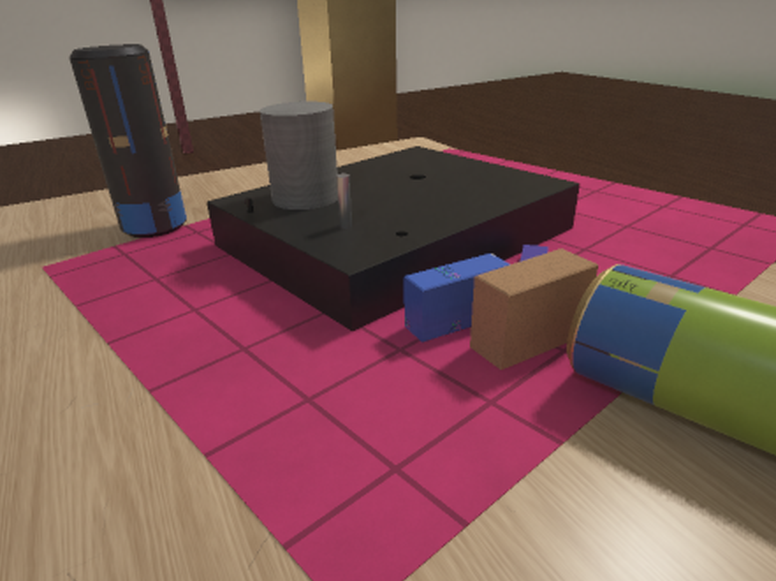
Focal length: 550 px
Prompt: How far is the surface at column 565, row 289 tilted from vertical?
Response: 0 degrees

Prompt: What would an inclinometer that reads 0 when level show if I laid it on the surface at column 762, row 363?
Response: 51 degrees

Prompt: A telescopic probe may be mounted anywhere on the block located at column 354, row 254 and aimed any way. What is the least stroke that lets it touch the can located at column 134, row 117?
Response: 49 millimeters

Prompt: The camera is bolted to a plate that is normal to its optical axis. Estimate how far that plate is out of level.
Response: 62 degrees

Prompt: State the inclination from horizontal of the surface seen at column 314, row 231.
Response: 0 degrees

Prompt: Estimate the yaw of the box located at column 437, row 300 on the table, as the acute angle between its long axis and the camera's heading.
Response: 62 degrees

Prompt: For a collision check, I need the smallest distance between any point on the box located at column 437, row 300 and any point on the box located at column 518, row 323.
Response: 14 millimeters

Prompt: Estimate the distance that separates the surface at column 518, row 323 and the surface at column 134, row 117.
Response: 308 millimeters

